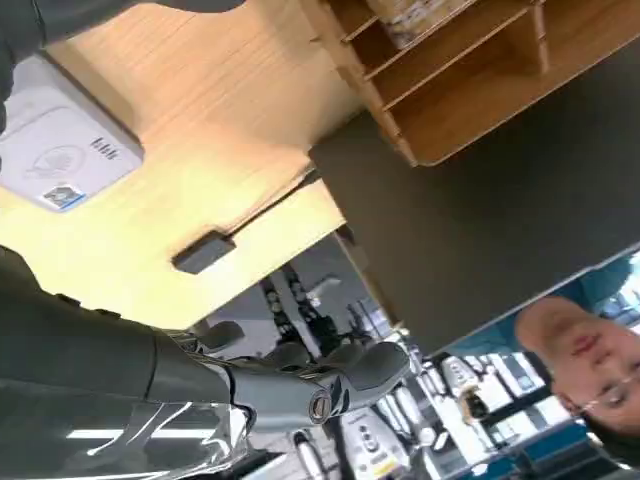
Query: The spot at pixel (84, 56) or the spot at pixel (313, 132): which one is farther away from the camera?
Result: the spot at pixel (313, 132)
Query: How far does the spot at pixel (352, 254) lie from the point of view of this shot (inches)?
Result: 119.2 in
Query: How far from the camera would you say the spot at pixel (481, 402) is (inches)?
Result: 161.6 in
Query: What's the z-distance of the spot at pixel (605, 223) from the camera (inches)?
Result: 12.0 in
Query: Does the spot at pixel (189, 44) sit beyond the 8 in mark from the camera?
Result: yes
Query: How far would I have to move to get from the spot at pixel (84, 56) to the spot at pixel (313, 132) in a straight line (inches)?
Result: 9.5 in
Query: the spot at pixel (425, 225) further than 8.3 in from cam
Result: yes
